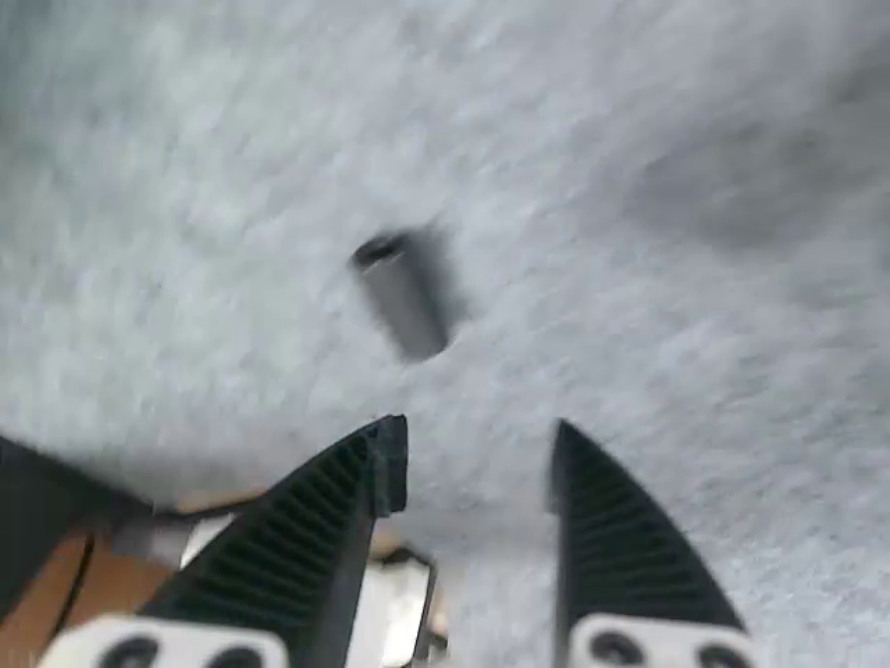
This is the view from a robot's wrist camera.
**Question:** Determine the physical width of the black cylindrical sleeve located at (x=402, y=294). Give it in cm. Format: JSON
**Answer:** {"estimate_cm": 1.6}

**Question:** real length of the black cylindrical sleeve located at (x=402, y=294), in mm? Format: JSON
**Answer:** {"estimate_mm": 37}

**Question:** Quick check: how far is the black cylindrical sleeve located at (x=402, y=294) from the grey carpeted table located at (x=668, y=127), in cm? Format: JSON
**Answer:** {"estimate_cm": 7.9}

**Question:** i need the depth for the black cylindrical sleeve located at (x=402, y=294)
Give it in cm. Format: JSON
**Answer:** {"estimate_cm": 16.9}

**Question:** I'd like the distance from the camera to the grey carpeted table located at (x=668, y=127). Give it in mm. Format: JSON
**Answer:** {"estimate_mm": 154}

